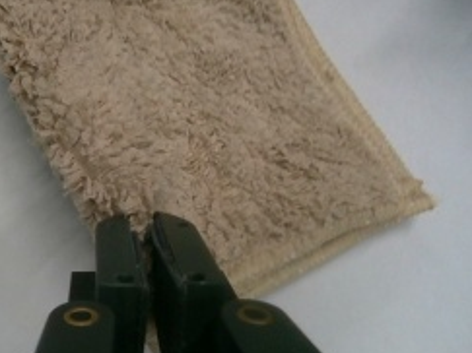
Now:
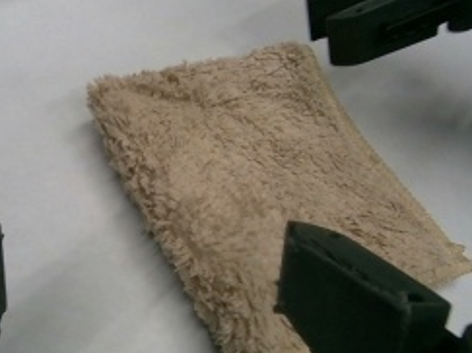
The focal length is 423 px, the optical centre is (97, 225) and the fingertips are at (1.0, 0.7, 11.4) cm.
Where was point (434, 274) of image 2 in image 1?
[373, 213]
